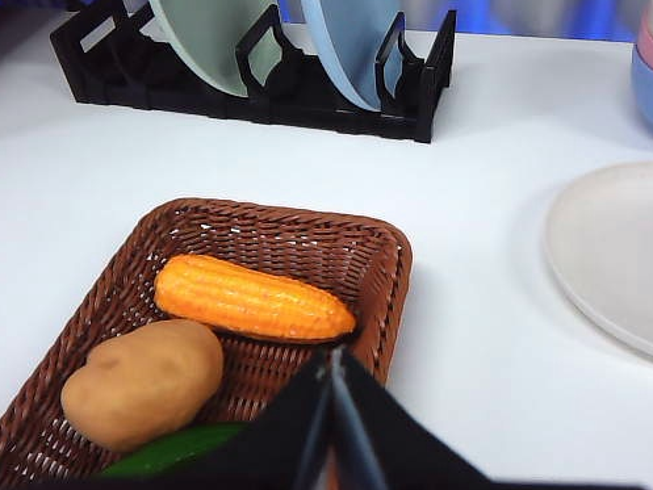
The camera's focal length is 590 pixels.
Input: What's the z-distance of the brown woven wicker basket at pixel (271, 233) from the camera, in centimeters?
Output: 42.2 cm
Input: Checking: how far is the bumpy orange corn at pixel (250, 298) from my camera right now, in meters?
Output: 0.374 m
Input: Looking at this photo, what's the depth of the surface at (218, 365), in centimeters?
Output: 34.9 cm
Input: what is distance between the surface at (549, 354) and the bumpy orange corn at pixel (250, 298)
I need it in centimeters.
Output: 20.2 cm
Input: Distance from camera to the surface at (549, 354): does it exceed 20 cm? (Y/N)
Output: Y
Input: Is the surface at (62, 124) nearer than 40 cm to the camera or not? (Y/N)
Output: N
